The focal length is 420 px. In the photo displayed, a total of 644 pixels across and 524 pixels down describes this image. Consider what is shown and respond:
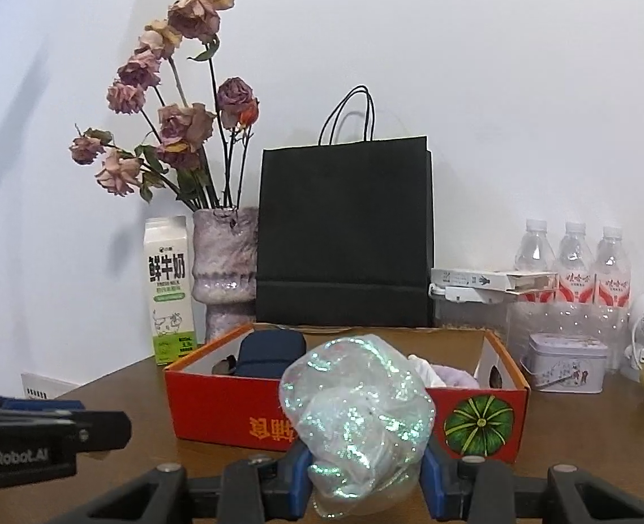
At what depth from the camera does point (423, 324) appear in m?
0.543

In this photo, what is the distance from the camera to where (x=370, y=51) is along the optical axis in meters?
0.667

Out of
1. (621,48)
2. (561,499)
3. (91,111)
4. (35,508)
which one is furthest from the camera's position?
(91,111)

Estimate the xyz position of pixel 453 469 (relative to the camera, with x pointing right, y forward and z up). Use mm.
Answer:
(33, 95, -53)

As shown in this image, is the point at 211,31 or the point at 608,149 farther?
the point at 608,149

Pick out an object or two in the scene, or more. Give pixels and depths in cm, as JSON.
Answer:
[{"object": "tin", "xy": [567, 361], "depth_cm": 45.7}, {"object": "box", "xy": [231, 414], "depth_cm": 35.5}, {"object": "crumpled iridescent plastic ball", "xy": [358, 420], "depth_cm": 11.3}]

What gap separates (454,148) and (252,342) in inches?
16.92

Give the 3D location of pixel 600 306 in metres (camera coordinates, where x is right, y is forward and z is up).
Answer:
(0.403, 0.514, -0.049)

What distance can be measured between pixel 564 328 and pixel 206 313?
0.563m

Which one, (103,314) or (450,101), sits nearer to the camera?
(450,101)

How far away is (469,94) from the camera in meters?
0.616

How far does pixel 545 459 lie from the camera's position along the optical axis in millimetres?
304

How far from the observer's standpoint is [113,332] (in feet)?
2.964

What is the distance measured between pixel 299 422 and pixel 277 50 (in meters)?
0.762

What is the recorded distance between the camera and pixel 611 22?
1.689 feet

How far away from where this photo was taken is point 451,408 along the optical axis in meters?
0.310

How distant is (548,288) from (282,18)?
0.674 metres

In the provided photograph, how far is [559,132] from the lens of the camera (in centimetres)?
56.9
